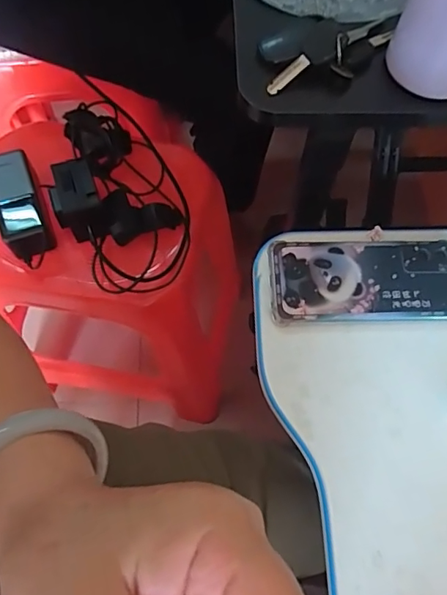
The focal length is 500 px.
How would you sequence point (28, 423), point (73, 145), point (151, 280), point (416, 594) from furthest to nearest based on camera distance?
1. point (73, 145)
2. point (151, 280)
3. point (416, 594)
4. point (28, 423)

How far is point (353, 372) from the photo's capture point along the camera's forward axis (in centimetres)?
39.7

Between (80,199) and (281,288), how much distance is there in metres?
0.313

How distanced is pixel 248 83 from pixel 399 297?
0.706 feet

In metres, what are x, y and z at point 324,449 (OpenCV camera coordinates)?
(0.079, 0.118, 0.377)

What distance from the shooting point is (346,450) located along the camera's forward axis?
1.232ft

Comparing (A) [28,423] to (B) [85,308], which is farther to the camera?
(B) [85,308]

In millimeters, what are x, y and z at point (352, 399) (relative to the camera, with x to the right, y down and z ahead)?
(103, 82, 389)

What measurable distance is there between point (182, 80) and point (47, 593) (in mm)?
771

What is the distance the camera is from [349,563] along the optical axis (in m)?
0.345

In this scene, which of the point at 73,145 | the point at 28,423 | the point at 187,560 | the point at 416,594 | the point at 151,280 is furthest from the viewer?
the point at 73,145

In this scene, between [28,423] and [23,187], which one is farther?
[23,187]

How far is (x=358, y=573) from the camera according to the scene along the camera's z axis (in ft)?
1.122

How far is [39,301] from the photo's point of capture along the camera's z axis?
2.221 feet

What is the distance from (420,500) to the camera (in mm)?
360

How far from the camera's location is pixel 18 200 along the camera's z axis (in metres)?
0.636

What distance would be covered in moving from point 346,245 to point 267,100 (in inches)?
5.50

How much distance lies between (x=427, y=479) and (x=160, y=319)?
1.347 ft

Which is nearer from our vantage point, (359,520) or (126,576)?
(126,576)

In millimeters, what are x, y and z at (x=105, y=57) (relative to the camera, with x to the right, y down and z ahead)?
(-172, -351, 752)

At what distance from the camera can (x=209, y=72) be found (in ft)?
2.557

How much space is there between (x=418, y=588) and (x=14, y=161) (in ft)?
2.090

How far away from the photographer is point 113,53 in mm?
754
